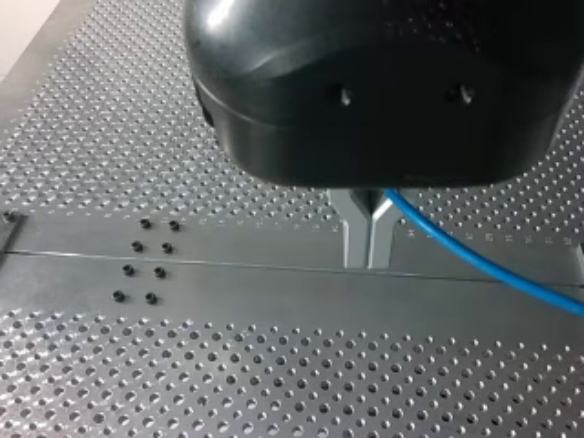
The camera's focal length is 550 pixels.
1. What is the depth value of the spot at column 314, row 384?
46.4 cm
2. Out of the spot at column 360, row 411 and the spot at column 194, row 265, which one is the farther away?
the spot at column 194, row 265
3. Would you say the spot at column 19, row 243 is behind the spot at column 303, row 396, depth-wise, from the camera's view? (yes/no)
yes
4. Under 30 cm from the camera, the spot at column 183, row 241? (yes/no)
no
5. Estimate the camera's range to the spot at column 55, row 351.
49.4 cm
